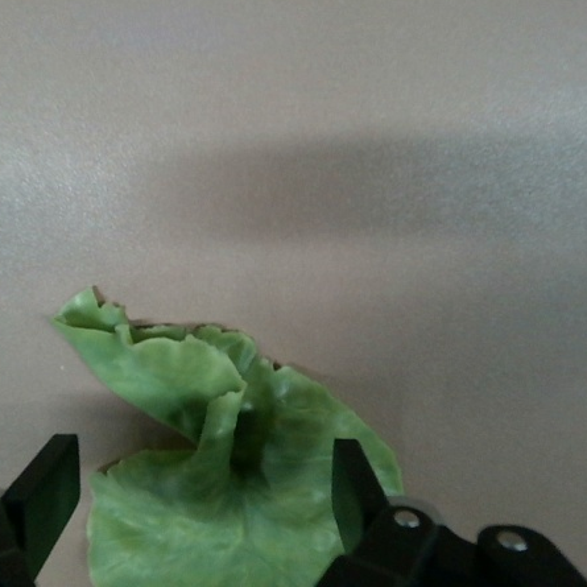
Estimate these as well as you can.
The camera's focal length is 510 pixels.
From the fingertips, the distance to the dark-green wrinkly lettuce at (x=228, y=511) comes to 1.7 centimetres.
